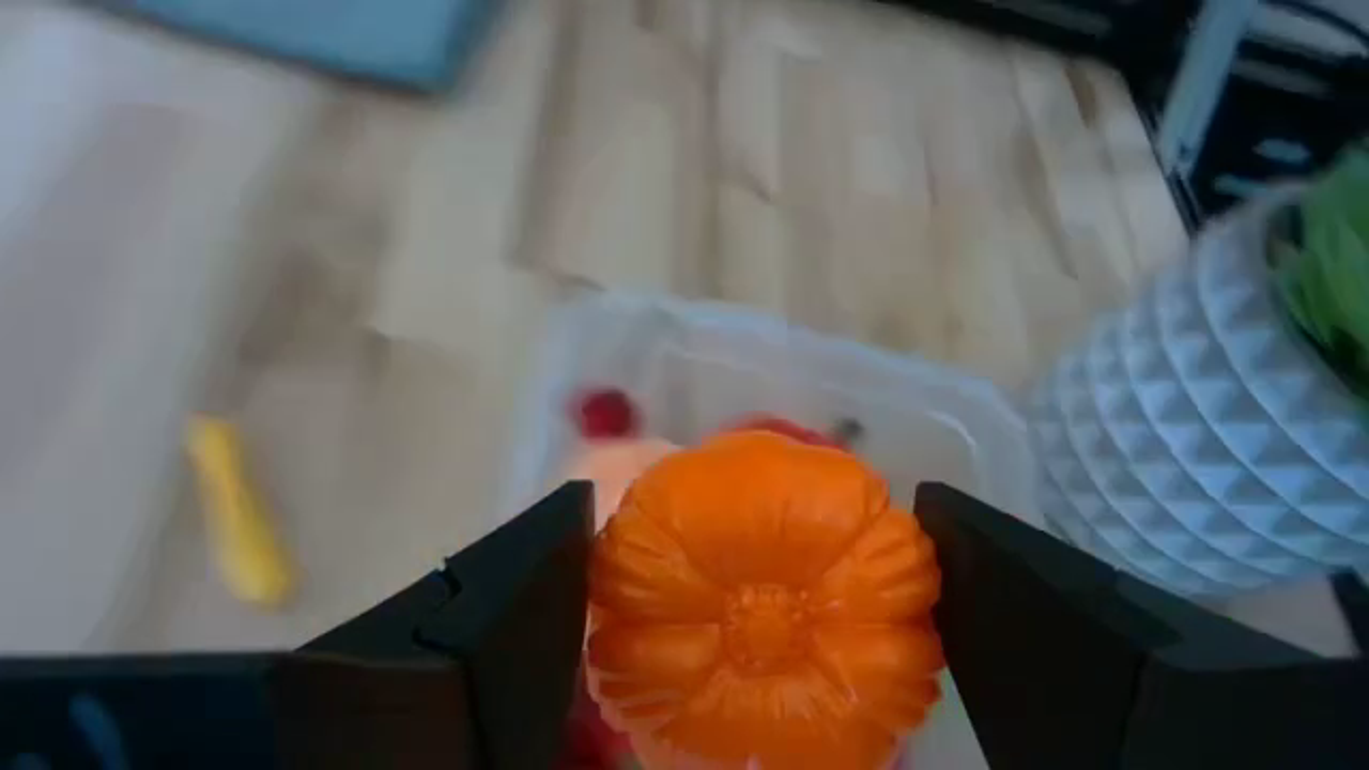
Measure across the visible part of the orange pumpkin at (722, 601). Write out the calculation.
Real size ~ 4.5 cm
Edges: (591, 601), (935, 601)
Size in the image = 935 - 591 = 344 px
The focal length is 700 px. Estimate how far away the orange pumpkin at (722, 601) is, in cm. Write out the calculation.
Depth = focal length * real size / size in the image = 700 * 4.5 / 344 = 9.2 cm
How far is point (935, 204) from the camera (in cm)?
39.2
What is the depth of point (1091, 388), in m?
0.279
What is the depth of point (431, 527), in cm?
24.4
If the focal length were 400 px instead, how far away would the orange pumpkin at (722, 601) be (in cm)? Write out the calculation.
Depth = focal length * real size / size in the image = 400 * 4.5 / 344 = 5.2 cm
